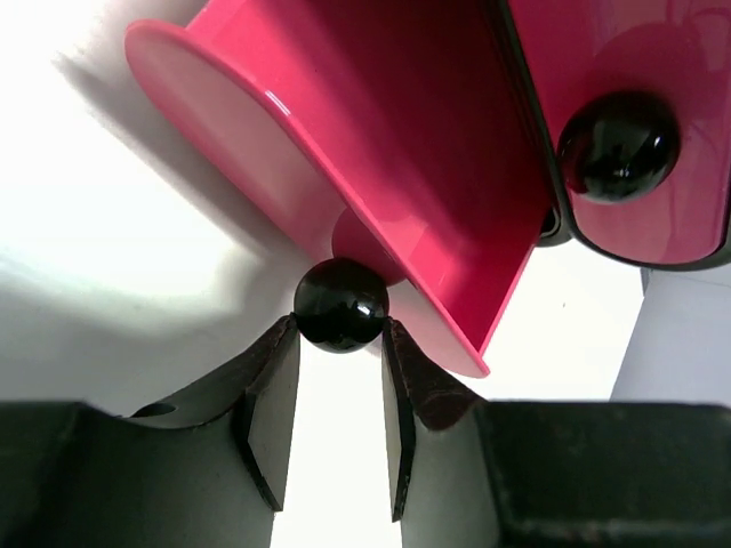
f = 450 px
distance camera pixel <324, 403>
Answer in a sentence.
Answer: Pixel <324, 403> sits about 20.5cm away.
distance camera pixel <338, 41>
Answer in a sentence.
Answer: Pixel <338, 41> sits about 15.7cm away.
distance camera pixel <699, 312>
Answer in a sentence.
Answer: Pixel <699, 312> sits about 74.2cm away.
